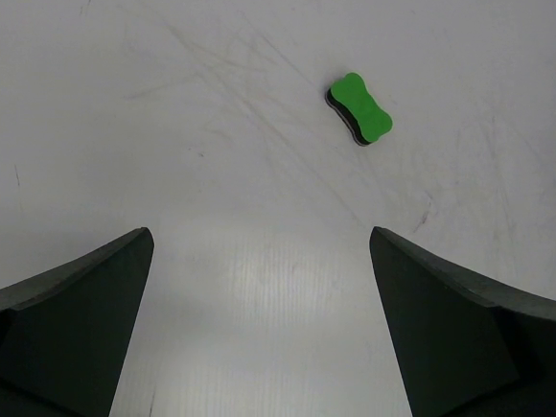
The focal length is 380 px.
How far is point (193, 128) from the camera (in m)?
0.347
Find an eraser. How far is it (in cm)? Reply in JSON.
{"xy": [348, 96], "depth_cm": 38.0}
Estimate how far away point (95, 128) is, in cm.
32.5
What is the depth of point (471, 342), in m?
0.078
